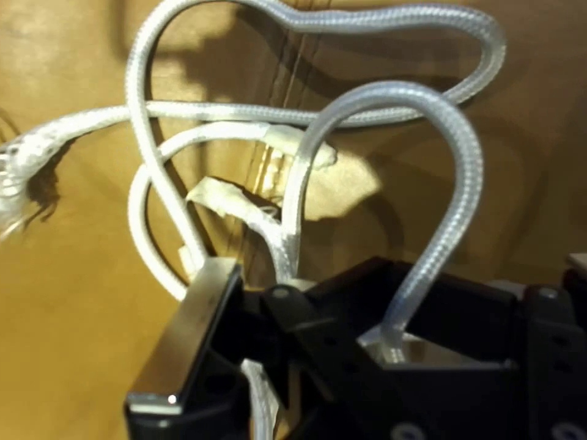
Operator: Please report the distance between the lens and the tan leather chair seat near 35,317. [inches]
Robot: 8.0 in
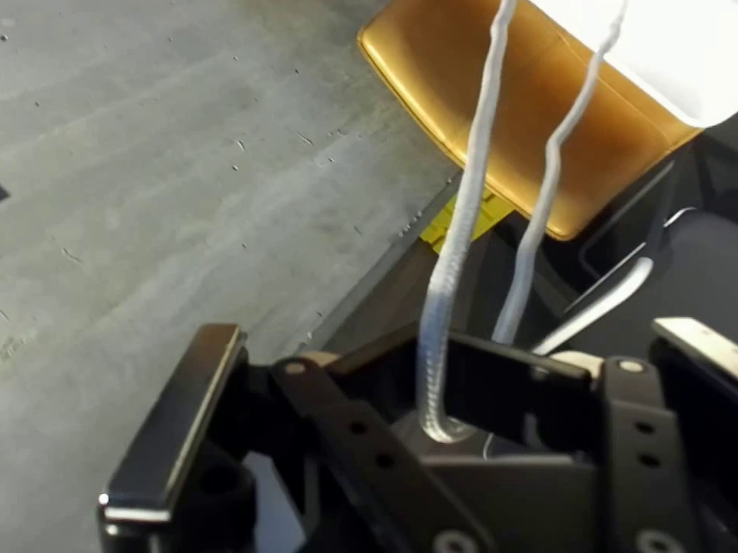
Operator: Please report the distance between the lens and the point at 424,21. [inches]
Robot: 27.9 in
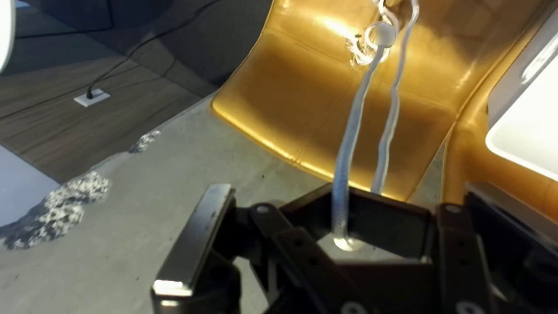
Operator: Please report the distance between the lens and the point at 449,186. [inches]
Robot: 21.4 in
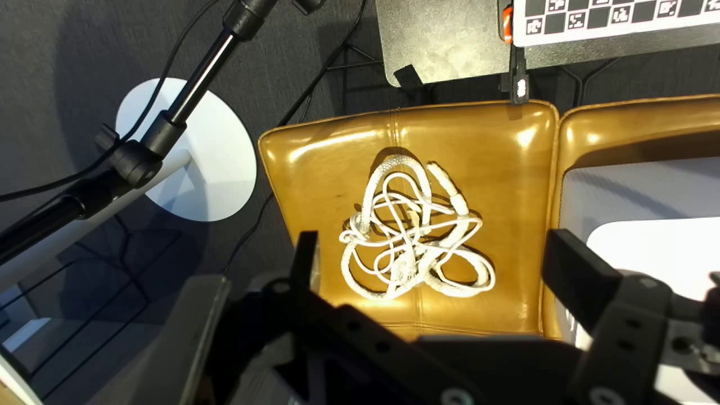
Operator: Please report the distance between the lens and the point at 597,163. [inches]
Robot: 22.8 in
